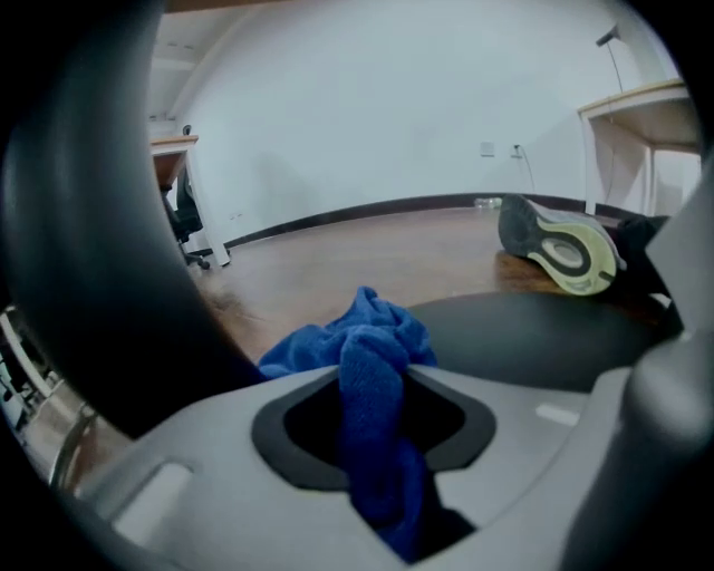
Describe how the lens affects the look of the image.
The wide-angle lens bends straight lines into curves and leaves the corners dark.

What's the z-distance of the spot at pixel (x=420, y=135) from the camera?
Estimated at 81.3 centimetres.

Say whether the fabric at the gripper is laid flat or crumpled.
It is crumpled and bunched up.

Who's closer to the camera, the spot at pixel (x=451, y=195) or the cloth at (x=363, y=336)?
The cloth at (x=363, y=336) is closer to the camera.

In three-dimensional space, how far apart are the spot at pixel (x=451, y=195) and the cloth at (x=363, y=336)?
Close to 123.6 centimetres.

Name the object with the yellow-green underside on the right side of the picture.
A shoe

